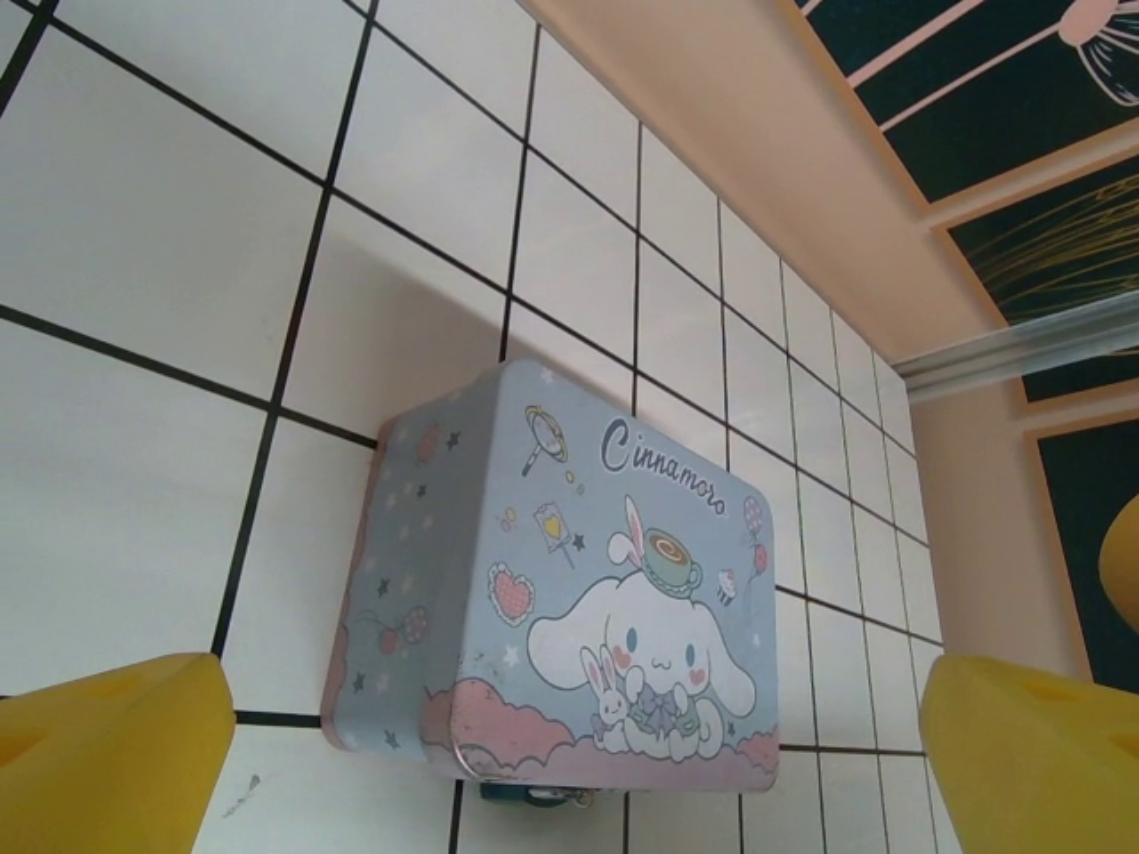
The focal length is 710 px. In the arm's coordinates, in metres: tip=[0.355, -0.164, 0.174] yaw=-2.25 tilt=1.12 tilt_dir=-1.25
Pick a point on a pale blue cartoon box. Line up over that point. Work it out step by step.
Pale blue cartoon box: pixel (559, 614)
Spot straight below the gripper: (139, 702)
Error right in the picture ~ 0.090 m
Error up in the picture ~ 0.027 m
Picture right, in the arm's axes = (cos(yaw), sin(yaw)) = (cos(-2.25), sin(-2.25)) = (-0.628, -0.778)
Picture up, in the arm's axes = (-sin(yaw), cos(yaw)) = (0.778, -0.628)
Move = error right * picture right + error up * picture up = 0.090 * (-0.628, -0.778) + 0.027 * (0.778, -0.628) = (-0.036, -0.087) m
Target = tip + move = (0.355, -0.164) + (-0.036, -0.087) = (0.319, -0.251) m
Distance to move = sqrt((-0.036)**2 + (-0.087)**2) = 0.094 m
Lined up to begin with (within 0.02 m)? 0.094 >= 0.02, so no
